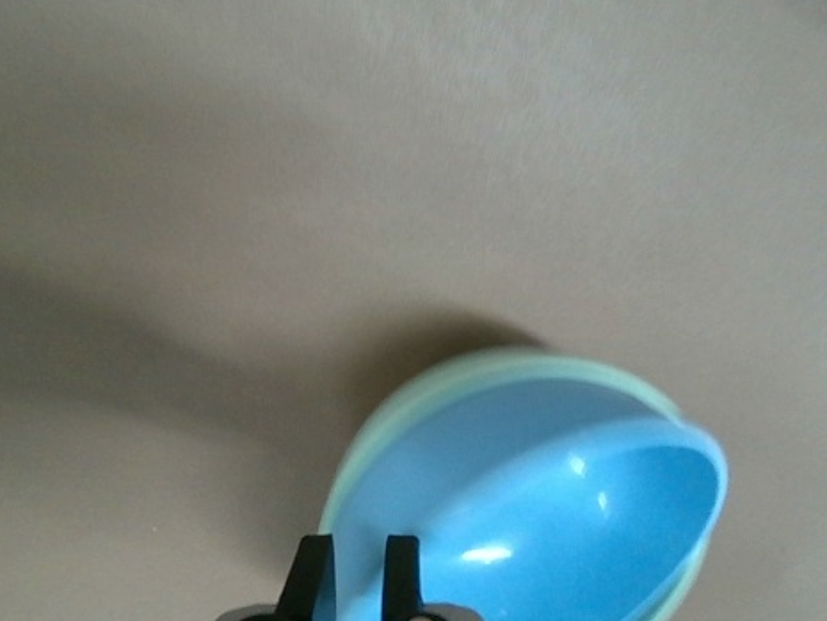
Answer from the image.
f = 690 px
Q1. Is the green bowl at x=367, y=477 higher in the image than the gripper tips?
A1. Yes.

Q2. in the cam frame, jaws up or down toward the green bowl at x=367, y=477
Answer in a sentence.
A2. For the jaws to point directly at the green bowl at x=367, y=477, the camera frame direction is up.

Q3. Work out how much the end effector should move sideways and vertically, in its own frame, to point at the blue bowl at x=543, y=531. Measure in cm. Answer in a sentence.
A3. In the tool frame, pointing the fingers straight at the blue bowl at x=543, y=531 calls for a shift of 6.1 cm to the right and 2.5 cm down.

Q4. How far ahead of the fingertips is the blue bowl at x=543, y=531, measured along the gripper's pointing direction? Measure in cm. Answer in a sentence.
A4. In the gripper's forward direction, the gap from the tips to the blue bowl at x=543, y=531 measures 8.8 cm.

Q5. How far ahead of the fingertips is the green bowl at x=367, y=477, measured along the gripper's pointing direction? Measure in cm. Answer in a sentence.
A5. In the gripper's forward direction, the gap from the tips to the green bowl at x=367, y=477 measures 3.6 cm.

